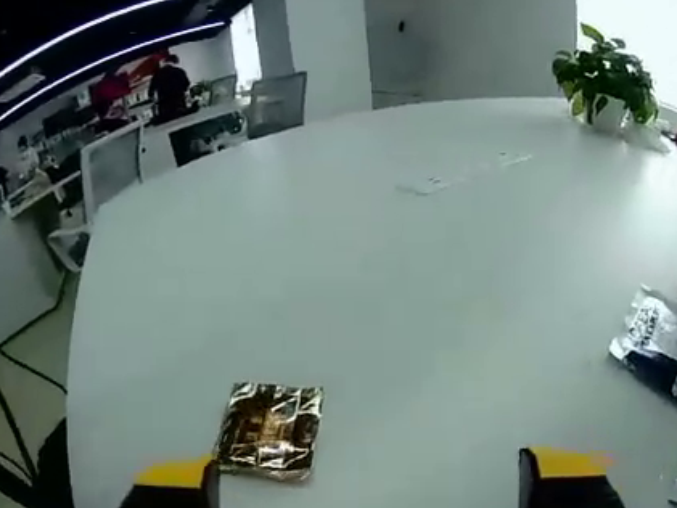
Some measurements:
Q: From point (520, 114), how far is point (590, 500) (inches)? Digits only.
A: 42.7
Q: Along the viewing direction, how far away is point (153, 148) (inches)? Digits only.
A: 68.4
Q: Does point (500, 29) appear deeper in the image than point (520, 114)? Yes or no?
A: yes
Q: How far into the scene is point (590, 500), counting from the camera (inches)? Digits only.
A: 2.1
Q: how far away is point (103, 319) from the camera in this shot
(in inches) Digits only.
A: 11.5
